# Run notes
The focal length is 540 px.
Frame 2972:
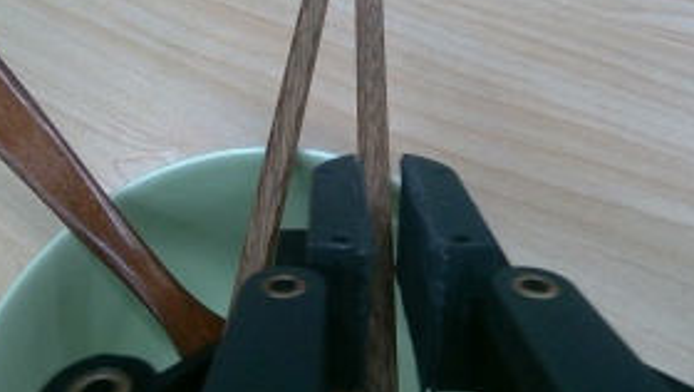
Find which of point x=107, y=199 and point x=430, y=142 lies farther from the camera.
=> Point x=430, y=142.
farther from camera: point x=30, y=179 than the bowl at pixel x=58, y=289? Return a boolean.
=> false
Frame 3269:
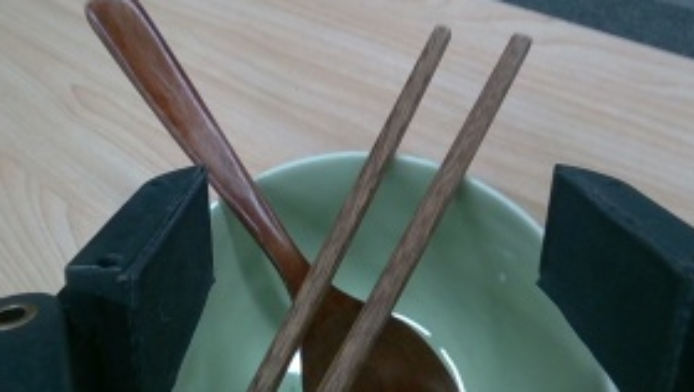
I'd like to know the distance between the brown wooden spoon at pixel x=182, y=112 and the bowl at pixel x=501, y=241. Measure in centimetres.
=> Looks like 10.2 centimetres.
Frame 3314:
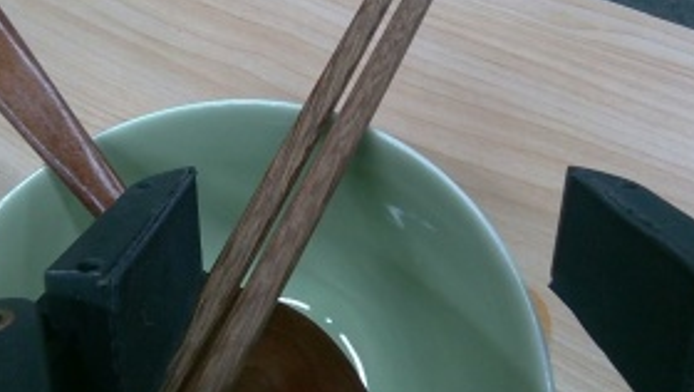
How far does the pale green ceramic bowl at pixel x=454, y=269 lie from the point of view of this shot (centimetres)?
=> Somewhere near 12.4 centimetres.
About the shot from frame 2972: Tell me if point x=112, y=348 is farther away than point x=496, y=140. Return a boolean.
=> false
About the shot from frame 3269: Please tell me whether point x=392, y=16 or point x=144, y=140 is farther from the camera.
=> point x=392, y=16
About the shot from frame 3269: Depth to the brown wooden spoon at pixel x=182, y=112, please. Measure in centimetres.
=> That's 15.9 centimetres.
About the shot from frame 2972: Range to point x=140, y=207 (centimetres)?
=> It's 12.8 centimetres away.
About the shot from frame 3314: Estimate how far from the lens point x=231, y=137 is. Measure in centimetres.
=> Looks like 13.3 centimetres.
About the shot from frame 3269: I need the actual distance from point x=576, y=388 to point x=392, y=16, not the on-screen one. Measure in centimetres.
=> Around 23.8 centimetres.
